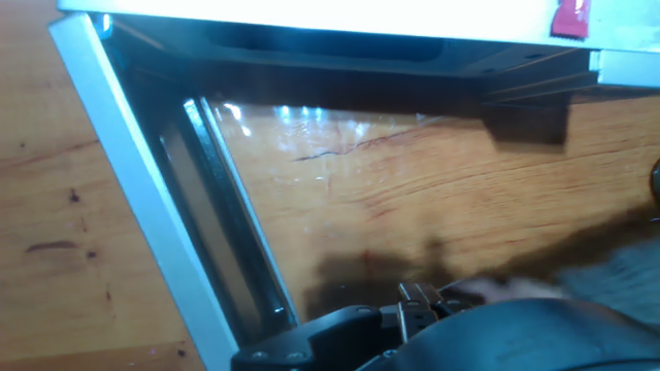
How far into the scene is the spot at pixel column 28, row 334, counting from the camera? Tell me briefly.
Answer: 23.2 inches from the camera.
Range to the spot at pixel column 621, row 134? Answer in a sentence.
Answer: I'd say 23.9 inches.
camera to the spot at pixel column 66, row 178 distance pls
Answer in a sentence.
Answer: It's 22.7 inches away.
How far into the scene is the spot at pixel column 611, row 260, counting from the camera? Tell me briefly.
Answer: 24.3 inches from the camera.
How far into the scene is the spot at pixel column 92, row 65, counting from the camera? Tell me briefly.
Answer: Roughly 12.0 inches.
